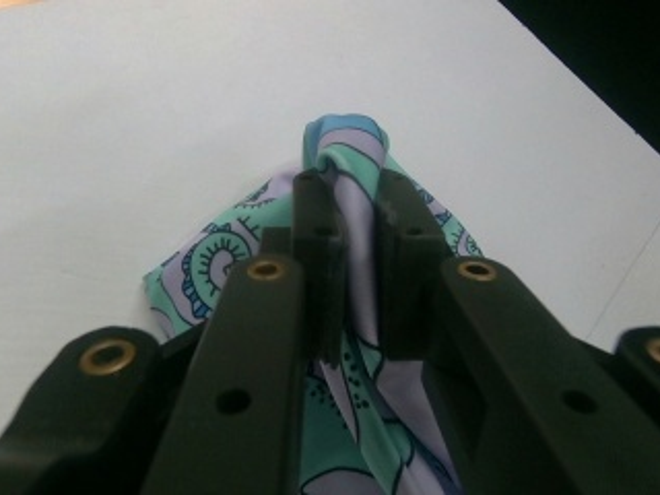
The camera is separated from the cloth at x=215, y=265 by 16.0 centimeters.
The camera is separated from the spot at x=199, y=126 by 21.1 centimeters.
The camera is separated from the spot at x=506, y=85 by 32.7 centimeters.
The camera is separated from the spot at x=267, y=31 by 26.0 centimeters.
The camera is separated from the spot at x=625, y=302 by 26.5 centimeters.
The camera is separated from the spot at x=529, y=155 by 29.6 centimeters.
